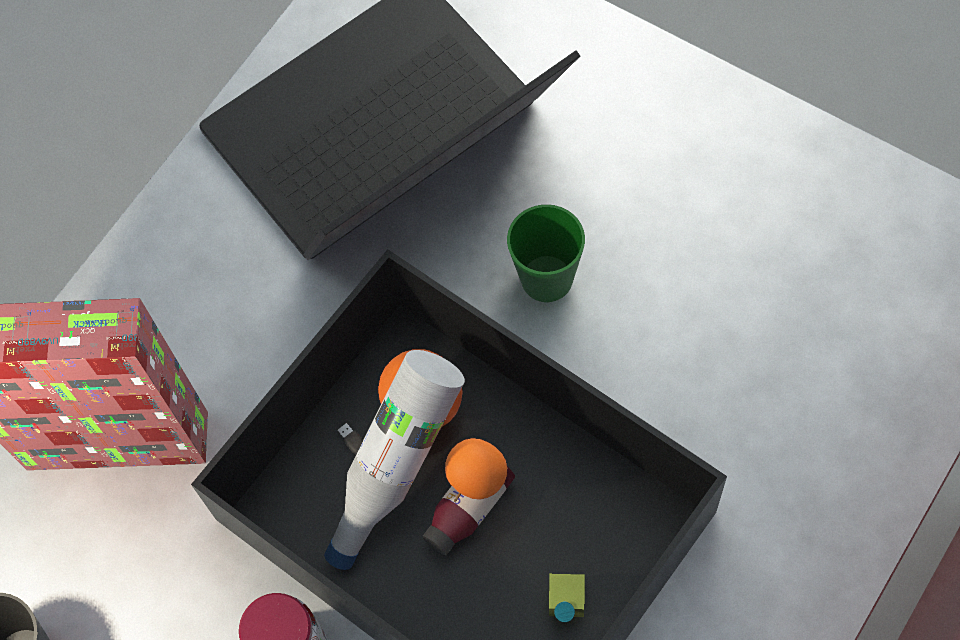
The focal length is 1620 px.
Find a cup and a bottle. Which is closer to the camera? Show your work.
Cup: pixel (546, 250), depth ≈ 171.3 cm
Bottle: pixel (394, 449), depth ≈ 150.8 cm
Depths: 150.8 < 171.3
Closer: bottle
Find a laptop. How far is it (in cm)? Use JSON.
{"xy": [367, 117], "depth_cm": 179.0}
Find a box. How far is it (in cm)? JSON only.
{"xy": [94, 388], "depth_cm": 145.0}
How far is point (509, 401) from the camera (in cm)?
166.1
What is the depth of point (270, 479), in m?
1.64
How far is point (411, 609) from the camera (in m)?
1.58
